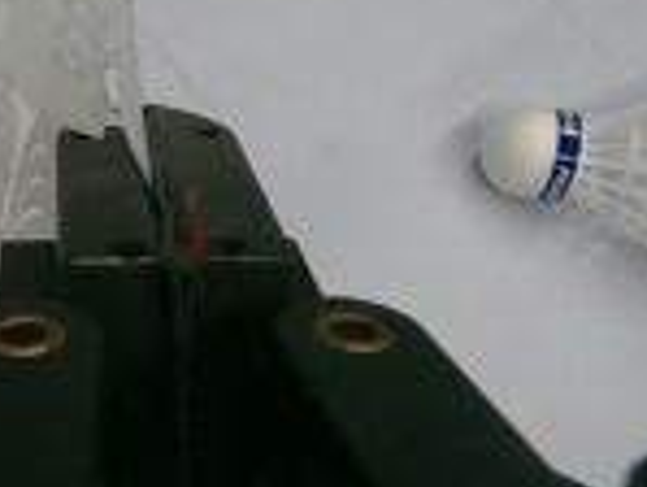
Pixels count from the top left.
<question>Depth reading at point (514, 110)? [cm]</question>
<answer>Roughly 28.5 centimetres from the viewpoint.</answer>
<question>Kindly provide the distance between point (232, 102) and point (514, 110). [cm]</question>
<answer>Estimated: 7.9 centimetres.</answer>
<question>Depth of point (254, 41) from the viewer? [cm]</question>
<answer>Somewhere near 28.0 centimetres.</answer>
<question>In this image, is point (36, 336) over 13 centimetres away from the camera?</question>
<answer>no</answer>
<question>In terms of distance to the camera, which is greater: point (223, 236) or point (571, 163)?</question>
<answer>Point (571, 163), I'd say.</answer>
<question>Point (319, 389) to point (223, 236), how far? [cm]</question>
<answer>The distance is about 2.4 centimetres.</answer>
